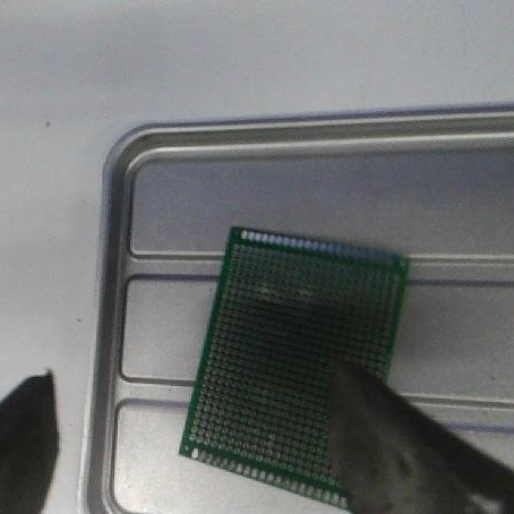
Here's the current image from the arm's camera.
Gripper aimed at the green perforated rectangular circuit board at x=299, y=357, within 0.03 metres?
Answer:
No
Is the shallow grey metal tray at x=120, y=340 at a distance of less than 0.2 metres from the tips of the gripper fingers?
Answer:
Yes
